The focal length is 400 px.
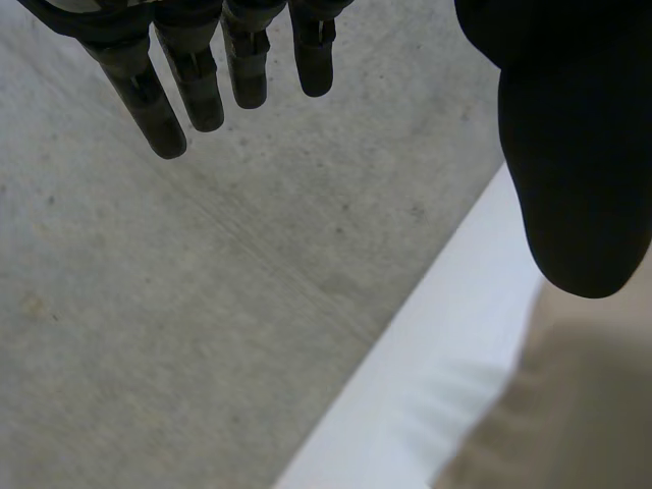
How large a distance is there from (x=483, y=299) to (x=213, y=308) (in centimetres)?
36.2

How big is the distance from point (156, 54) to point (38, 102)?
179mm

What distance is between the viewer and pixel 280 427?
0.568 meters

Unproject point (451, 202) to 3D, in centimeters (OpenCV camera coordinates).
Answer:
(21.1, -7.8, 67.7)

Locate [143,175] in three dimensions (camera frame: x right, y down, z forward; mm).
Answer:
(-266, -105, 576)

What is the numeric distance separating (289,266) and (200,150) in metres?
0.220

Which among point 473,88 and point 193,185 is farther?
point 473,88

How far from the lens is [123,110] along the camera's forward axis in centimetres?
58.4

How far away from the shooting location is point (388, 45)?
694mm

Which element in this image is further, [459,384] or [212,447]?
[212,447]

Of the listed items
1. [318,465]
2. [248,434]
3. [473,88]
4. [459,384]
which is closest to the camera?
[459,384]

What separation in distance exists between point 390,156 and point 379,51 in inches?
7.47

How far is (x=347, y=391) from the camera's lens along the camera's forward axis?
0.570 meters

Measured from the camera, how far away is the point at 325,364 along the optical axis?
1.949 ft

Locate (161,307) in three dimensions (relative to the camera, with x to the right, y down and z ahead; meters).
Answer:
(-0.231, 0.083, 0.556)

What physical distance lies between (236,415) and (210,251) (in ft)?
0.771

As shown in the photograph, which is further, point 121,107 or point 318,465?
point 121,107

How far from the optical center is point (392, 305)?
62.9cm

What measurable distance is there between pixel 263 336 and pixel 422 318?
0.227 metres

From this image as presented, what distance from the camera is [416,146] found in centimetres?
67.7

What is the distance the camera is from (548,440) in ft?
0.749

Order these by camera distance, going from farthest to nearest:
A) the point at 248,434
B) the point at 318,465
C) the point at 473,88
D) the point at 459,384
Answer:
1. the point at 473,88
2. the point at 248,434
3. the point at 318,465
4. the point at 459,384

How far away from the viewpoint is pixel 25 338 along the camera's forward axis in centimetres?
51.6
